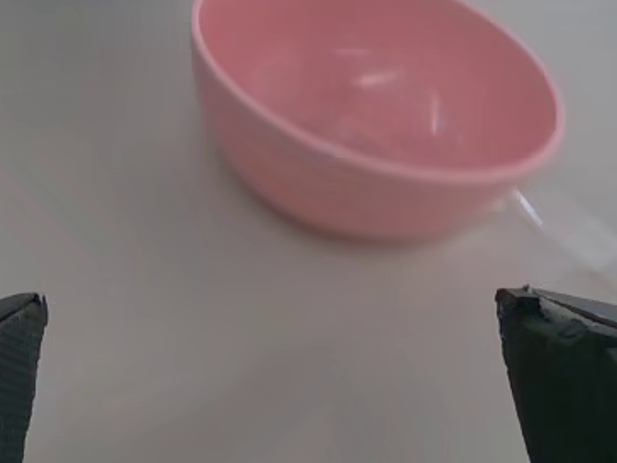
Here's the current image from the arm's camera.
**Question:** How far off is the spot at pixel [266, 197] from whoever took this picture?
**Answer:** It's about 23.9 cm away.

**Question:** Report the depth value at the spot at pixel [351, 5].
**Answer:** That's 29.8 cm.

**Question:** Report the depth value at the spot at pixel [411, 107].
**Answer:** Its depth is about 31.1 cm.

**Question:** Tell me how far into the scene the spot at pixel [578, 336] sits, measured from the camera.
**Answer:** Depth: 8.5 cm.

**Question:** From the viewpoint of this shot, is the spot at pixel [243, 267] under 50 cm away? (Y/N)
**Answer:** Y

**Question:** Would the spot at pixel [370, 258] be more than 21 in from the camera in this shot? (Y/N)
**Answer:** N

